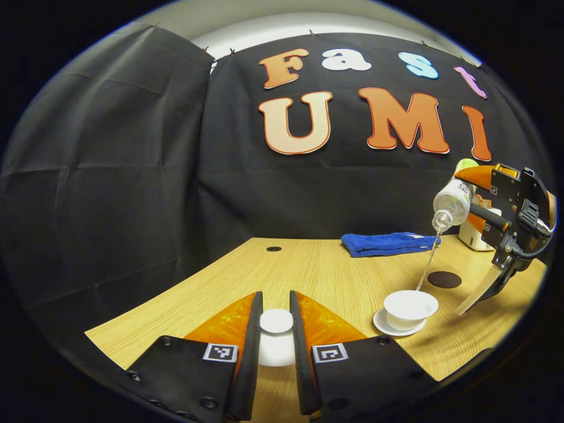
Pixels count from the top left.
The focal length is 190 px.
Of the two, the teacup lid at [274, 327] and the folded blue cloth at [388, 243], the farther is the folded blue cloth.
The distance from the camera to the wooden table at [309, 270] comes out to 481 millimeters.
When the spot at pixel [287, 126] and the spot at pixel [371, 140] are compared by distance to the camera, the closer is the spot at pixel [371, 140].
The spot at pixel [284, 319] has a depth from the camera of 100 millimeters.
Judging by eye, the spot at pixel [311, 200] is 745 millimeters from the camera.
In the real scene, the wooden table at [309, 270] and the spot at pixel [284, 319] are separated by 402 millimeters, point to point.
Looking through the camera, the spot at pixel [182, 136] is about 659 millimeters away.
